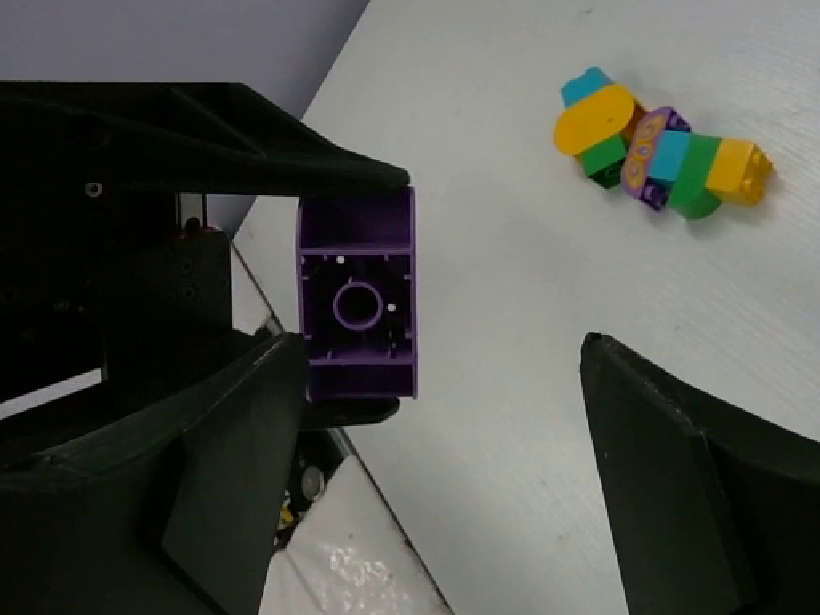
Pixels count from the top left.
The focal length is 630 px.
To line up with the gripper, the purple brick @ 359,295 should be shifted sideways, as seen in the image, to the right.
The correct sideways move for the gripper to line up with the legos @ 659,156 is to the right.
Vertical direction in the photo, the legos @ 659,156 to the purple brick @ 359,295: down.
the depth move for the purple brick @ 359,295 to reach the legos @ 659,156, relative to the camera, is farther
